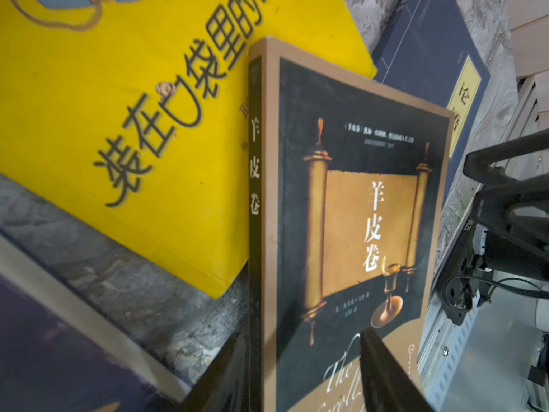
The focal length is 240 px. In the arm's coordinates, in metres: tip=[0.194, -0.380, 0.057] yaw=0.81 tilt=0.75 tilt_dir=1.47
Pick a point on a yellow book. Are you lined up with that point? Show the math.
Yellow book: at (106, 75)
Where the gripper would land, going straight down: (287, 326)
Offset right in the picture: about -0.059 m
Offset up in the picture: about 0.088 m
Picture right, in the arm's axes = (cos(yaw), sin(yaw)) = (cos(0.81), sin(0.81)) = (0.689, 0.724)
Picture up, in the arm's axes = (-sin(yaw), cos(yaw)) = (-0.724, 0.689)
Move = offset right * picture right + offset up * picture up = -0.059 * (0.689, 0.724) + 0.088 * (-0.724, 0.689) = (-0.104, 0.018) m
Goal = tip + move = (0.194, -0.380) + (-0.104, 0.018) = (0.090, -0.362) m
Distance to move = sqrt((-0.104)^2 + 0.018^2) = 0.106 m
Lined up (within 0.02 m)? 0.106 >= 0.02, so no
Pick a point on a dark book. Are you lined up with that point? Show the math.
Dark book: at (348, 142)
Where the gripper would land, going straight down: (287, 326)
Offset right in the picture: about 0.029 m
Offset up in the picture: about 0.076 m
Picture right, in the arm's axes = (cos(yaw), sin(yaw)) = (cos(0.81), sin(0.81)) = (0.689, 0.724)
Picture up, in the arm's axes = (-sin(yaw), cos(yaw)) = (-0.724, 0.689)
Move = offset right * picture right + offset up * picture up = 0.029 * (0.689, 0.724) + 0.076 * (-0.724, 0.689) = (-0.035, 0.073) m
Goal = tip + move = (0.194, -0.380) + (-0.035, 0.073) = (0.159, -0.307) m
Distance to move = sqrt((-0.035)^2 + 0.073^2) = 0.081 m
Lined up (within 0.02 m)? 0.081 >= 0.02, so no
